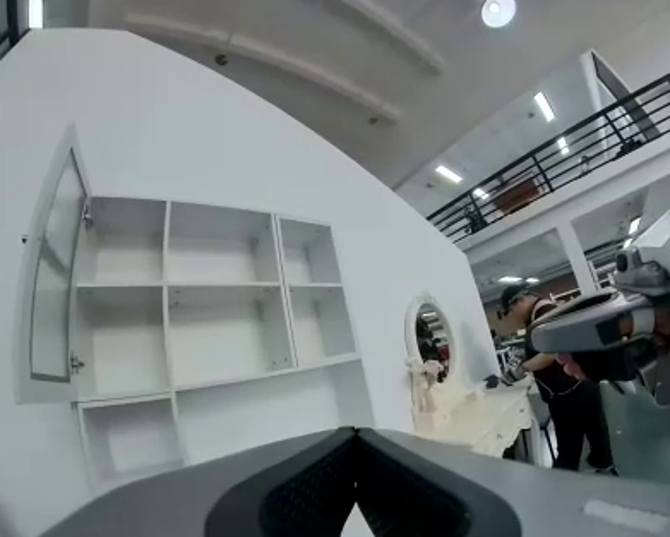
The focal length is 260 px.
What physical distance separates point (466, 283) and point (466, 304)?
0.814ft

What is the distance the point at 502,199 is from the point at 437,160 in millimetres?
2015

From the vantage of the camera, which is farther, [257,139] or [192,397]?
[257,139]

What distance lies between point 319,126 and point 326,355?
4855 millimetres

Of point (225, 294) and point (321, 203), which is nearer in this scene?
point (225, 294)

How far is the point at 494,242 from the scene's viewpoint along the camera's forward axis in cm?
405.3

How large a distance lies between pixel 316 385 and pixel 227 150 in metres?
1.312

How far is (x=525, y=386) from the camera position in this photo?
1.419 m

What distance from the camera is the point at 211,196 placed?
1.182 m

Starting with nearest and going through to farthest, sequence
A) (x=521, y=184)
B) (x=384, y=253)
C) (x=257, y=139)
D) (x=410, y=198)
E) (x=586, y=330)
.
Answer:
(x=586, y=330), (x=257, y=139), (x=384, y=253), (x=521, y=184), (x=410, y=198)

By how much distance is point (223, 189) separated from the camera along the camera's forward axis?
1.234 metres

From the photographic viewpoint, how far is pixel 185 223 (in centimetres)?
96.8

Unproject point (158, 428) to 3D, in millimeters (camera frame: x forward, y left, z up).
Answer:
(702, 629, -530)

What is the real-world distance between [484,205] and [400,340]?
3.848 metres

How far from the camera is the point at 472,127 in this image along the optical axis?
16.008ft

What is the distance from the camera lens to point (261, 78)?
12.548 ft

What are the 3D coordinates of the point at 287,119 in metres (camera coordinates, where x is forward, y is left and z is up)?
(1.767, 0.347, 1.076)

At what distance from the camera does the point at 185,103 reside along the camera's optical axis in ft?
4.314

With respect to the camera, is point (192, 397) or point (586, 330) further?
point (192, 397)

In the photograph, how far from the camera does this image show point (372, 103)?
4.589 m

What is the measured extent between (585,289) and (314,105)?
5259mm

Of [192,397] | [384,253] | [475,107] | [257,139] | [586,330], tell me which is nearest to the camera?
[586,330]

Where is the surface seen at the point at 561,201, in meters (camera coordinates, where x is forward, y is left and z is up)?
(3.032, -3.271, 1.106)
